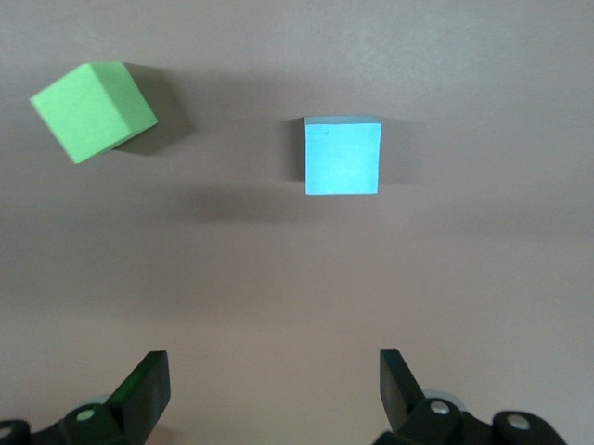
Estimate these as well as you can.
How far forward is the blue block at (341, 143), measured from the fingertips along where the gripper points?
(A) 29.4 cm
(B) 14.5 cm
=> B
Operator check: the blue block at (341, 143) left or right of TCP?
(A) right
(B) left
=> A
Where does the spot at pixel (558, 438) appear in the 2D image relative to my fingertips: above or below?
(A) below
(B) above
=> A
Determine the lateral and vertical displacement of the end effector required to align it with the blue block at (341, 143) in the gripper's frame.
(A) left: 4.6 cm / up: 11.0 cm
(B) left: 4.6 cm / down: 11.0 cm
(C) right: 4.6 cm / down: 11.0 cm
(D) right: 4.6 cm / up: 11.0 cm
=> D
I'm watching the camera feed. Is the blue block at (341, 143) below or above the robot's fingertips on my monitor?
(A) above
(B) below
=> A
